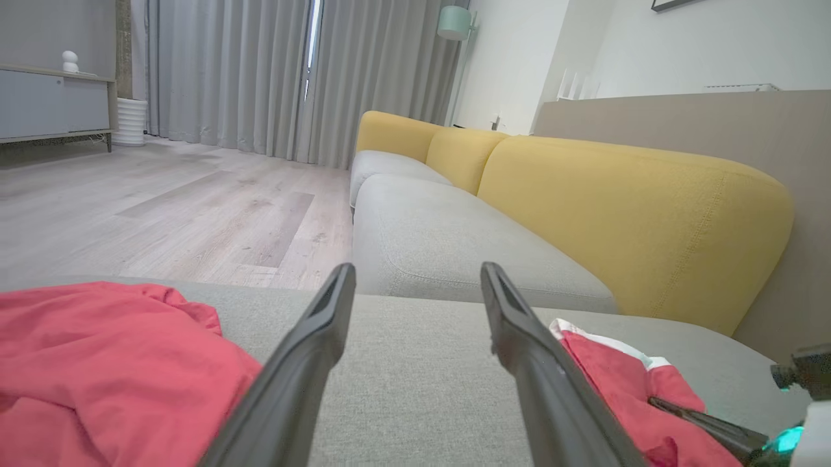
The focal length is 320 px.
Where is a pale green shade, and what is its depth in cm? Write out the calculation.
Pixel: (453, 23)
Endpoints: (438, 21), (472, 25)
Span in the image = √((472 − 438)² + (25 − 21)²) = 34 px
Actual span ≈ 30.4 cm
Distance from the camera = focal length × actual span ÷ span in the image = 320 × 30.4 ÷ 34 = 286.1 cm
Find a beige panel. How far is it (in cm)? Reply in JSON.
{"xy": [714, 123], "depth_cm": 89.6}
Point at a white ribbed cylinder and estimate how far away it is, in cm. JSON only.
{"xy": [130, 121], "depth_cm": 234.3}
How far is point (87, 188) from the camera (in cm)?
146.1
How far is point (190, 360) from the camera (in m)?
0.18
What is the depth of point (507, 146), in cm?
148.9
